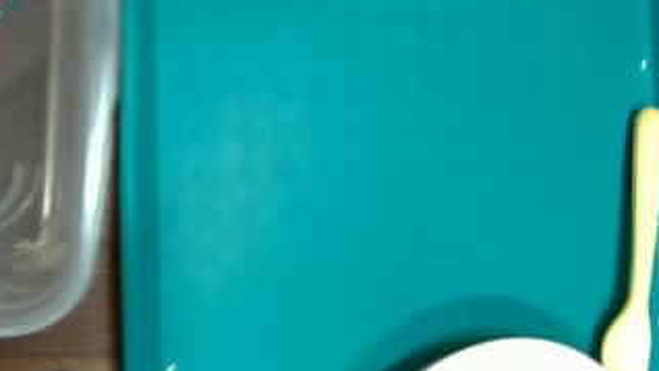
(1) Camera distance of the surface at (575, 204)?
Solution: The estimated depth of the surface at (575, 204) from the camera is 14.0 in.
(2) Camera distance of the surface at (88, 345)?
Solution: The estimated depth of the surface at (88, 345) from the camera is 10.4 in.
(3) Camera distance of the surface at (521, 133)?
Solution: The estimated depth of the surface at (521, 133) from the camera is 13.6 in.
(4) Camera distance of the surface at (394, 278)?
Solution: The estimated depth of the surface at (394, 278) from the camera is 12.4 in.
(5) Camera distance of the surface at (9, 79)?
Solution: The estimated depth of the surface at (9, 79) from the camera is 9.8 in.
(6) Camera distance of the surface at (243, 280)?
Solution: The estimated depth of the surface at (243, 280) from the camera is 11.3 in.
